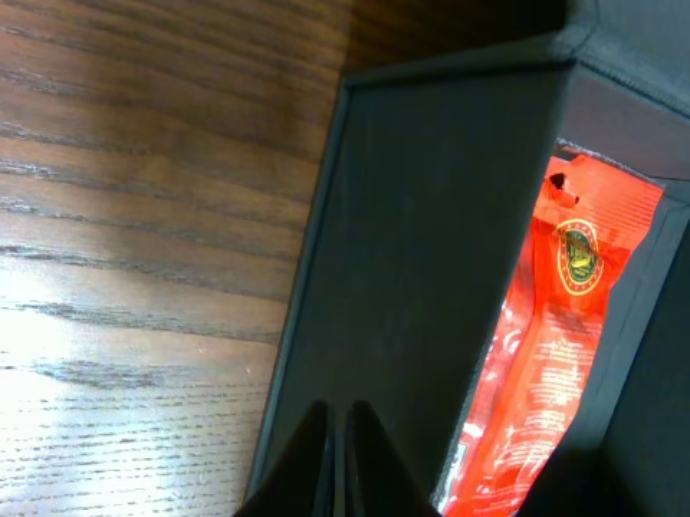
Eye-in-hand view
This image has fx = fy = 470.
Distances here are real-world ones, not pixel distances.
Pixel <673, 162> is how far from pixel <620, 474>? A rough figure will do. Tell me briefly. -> Around 7 inches.
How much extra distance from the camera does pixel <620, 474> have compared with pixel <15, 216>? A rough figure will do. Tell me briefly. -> Roughly 5 inches farther from the camera.
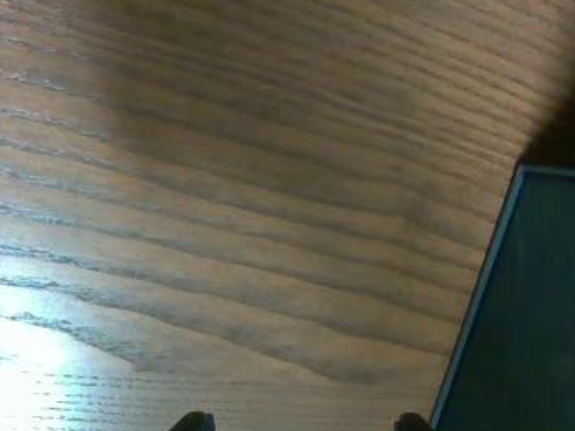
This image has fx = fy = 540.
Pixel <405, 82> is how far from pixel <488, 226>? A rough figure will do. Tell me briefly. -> Around 3 inches.
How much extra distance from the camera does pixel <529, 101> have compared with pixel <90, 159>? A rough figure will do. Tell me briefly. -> Roughly 2 inches farther from the camera.
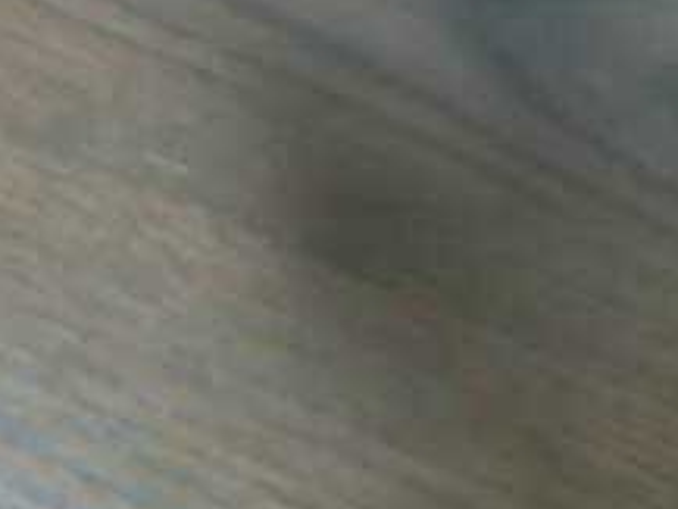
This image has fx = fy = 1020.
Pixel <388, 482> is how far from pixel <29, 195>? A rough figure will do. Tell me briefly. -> Around 6 inches.
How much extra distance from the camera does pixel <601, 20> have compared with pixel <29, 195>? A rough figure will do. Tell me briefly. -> Roughly 2 inches farther from the camera.
